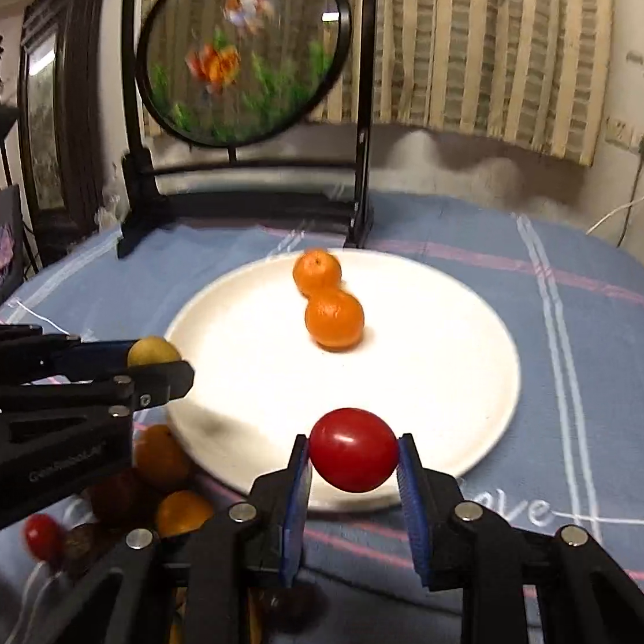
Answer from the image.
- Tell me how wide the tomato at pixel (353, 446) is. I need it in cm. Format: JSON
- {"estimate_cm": 2.9}
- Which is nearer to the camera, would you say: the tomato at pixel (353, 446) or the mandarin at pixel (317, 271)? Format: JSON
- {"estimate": "tomato"}
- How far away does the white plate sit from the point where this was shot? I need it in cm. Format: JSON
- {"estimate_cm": 26.2}
